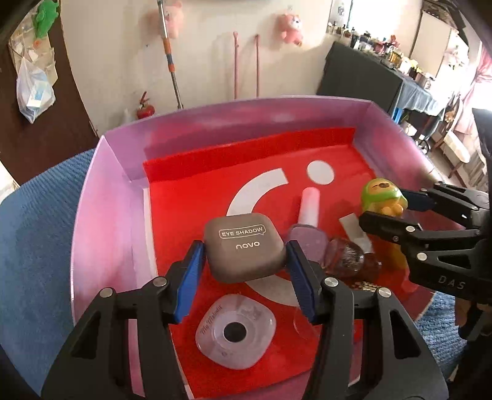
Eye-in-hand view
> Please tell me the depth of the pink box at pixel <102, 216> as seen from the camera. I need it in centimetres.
Around 10.9 cm
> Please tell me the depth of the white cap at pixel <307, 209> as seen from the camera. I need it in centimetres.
Around 15.4 cm
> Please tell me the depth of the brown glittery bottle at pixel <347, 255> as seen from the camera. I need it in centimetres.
Around 12.1 cm
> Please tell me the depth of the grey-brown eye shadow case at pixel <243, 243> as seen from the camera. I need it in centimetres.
Around 10.7 cm
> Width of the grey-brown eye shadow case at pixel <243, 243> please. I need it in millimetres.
Around 46 mm
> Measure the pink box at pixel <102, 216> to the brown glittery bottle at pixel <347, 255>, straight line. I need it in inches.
Around 7.2 in
